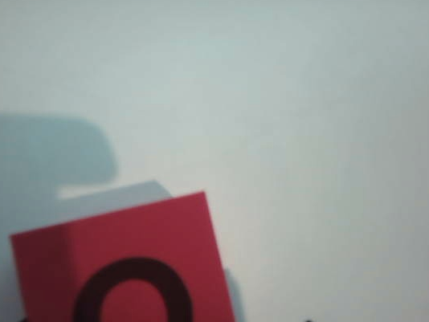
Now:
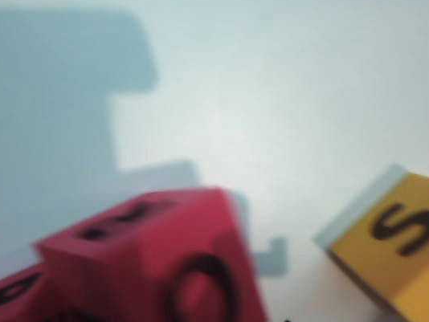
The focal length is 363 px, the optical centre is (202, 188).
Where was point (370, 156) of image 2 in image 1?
out of view
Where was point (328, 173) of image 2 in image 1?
out of view
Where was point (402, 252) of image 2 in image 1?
out of view
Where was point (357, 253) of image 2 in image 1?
out of view
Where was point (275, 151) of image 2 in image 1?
out of view
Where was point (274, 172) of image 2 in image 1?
out of view
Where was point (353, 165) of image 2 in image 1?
out of view
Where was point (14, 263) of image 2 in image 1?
out of view
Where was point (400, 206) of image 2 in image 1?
out of view
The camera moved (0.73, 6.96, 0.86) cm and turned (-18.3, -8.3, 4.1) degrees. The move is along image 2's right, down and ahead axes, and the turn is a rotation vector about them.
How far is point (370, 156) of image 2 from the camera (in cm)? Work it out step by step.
In image 1: out of view, so can't triangulate
Depth ≈ 16.3 cm
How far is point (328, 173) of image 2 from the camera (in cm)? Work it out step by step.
In image 1: out of view, so can't triangulate
Depth ≈ 16.4 cm
